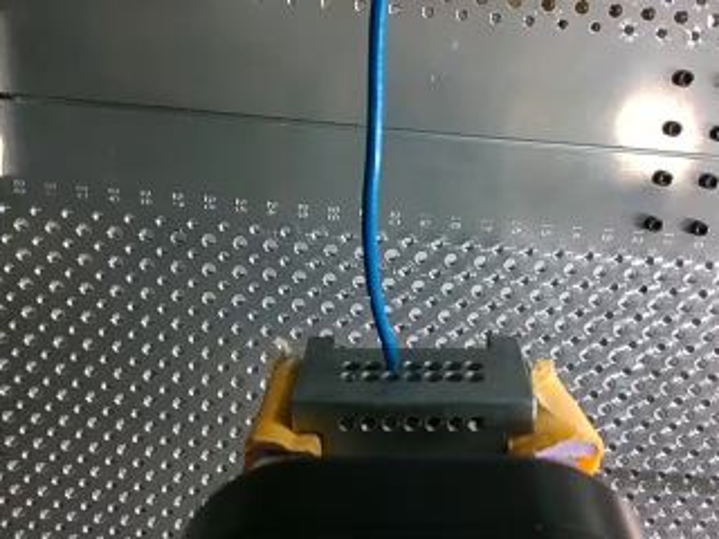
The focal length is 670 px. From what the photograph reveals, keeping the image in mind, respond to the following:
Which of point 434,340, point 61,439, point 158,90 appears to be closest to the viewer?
point 158,90

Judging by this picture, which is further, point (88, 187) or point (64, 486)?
point (64, 486)

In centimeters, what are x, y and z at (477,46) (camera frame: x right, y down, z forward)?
(7.1, -13.4, 40.8)

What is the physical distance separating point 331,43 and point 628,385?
303 millimetres

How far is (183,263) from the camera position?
0.459 m

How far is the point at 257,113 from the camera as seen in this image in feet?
1.398

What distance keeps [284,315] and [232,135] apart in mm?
123

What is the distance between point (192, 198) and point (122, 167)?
0.152 feet

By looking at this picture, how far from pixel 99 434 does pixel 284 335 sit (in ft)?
0.506

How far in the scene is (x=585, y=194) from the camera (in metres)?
0.429

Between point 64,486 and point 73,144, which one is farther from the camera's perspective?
point 64,486

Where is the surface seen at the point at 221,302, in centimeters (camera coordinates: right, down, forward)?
(-9.3, 2.2, 46.2)

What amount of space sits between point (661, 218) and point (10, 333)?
0.442m

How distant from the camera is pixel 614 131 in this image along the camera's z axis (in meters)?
0.417

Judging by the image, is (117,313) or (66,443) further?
(66,443)

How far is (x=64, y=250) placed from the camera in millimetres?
458

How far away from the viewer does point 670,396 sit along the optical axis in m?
0.465

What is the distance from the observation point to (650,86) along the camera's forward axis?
40.8 cm

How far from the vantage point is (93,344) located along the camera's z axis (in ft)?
1.573

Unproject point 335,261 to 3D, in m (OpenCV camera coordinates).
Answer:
(-0.016, -0.005, 0.450)

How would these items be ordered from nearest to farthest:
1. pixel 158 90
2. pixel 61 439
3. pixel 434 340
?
pixel 158 90, pixel 434 340, pixel 61 439

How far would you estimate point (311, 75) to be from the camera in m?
0.418

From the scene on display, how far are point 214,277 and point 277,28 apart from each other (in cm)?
16.3
